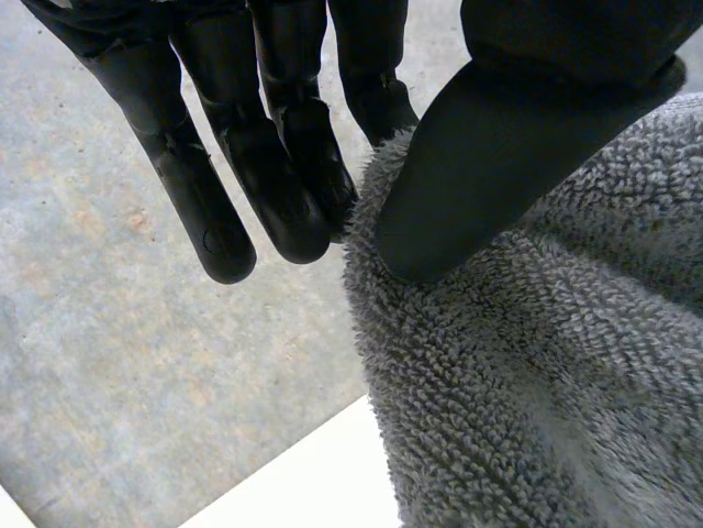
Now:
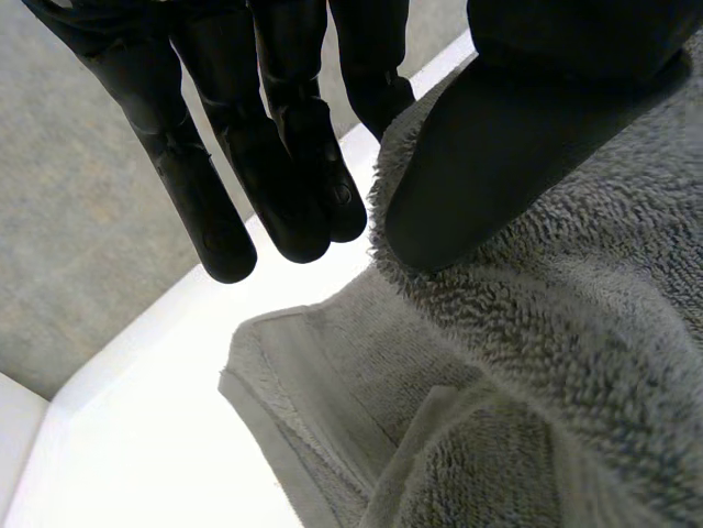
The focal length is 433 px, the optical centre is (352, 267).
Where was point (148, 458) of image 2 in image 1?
out of view
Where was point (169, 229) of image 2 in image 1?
[258, 418]
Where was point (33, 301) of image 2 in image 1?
[113, 479]
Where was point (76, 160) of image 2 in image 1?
[190, 346]
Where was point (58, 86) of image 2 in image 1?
[194, 281]
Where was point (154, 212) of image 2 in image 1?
[247, 401]
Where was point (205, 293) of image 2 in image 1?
[286, 507]
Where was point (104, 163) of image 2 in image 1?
[214, 351]
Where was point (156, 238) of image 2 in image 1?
[243, 426]
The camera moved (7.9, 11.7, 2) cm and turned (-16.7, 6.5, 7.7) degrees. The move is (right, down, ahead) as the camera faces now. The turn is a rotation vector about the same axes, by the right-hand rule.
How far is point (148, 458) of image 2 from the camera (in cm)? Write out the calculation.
Same point in image 1: out of view, so can't triangulate
Depth by eye ≈ 38.6 cm
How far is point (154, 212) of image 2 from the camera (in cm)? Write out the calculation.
Same point in image 1: (247, 401)
Lens distortion: small
With the camera's turn undone = (247, 401) rotated by (16.7, -6.5, -7.7) degrees = (210, 289)
Parallax in y = 289 − 212 = 77 px
Pixels from centre = 289 − 267 = 22 px
Depth = (focal length × move down − pixels from centre × move ahead) ÷ parallax = (433 × 11.7 − 22 × 2) ÷ 77 = (5066.1 − 44) ÷ 77 = 5022.1 ÷ 77 = 65.2 cm
